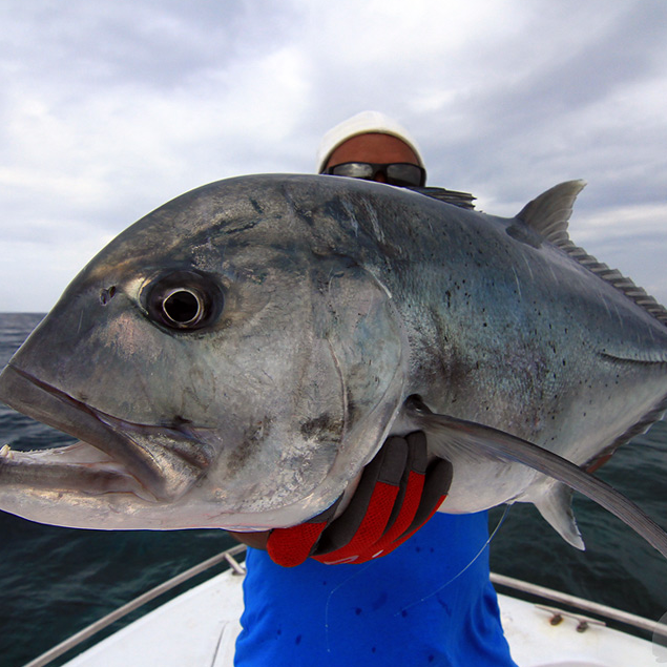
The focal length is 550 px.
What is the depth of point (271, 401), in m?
0.33
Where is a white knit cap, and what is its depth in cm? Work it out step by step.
Pixel: (362, 129)
Edges: (319, 143), (404, 128)
Span in the image = √((404 - 319)² + (143 - 128)²) = 86 px
True span ≈ 12.4 cm
Depth = focal length × true span / span in the image = 550 × 12.4 / 86 = 79.3 cm
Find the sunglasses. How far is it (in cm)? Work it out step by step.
Pixel: (388, 169)
Edges: (326, 168), (424, 175)
Span in the image = √((424 - 326)² + (175 - 168)²) = 98 px
True span ≈ 13.8 cm
Depth = focal length × true span / span in the image = 550 × 13.8 / 98 = 77.4 cm
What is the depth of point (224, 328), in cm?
34.0
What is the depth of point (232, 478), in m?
0.33
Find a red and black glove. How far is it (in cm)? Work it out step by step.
Pixel: (372, 509)
Edges: (279, 564), (447, 461)
Span in the image = √((447 - 279)² + (564 - 461)²) = 197 px
True span ≈ 14.8 cm
Depth = focal length × true span / span in the image = 550 × 14.8 / 197 = 41.3 cm
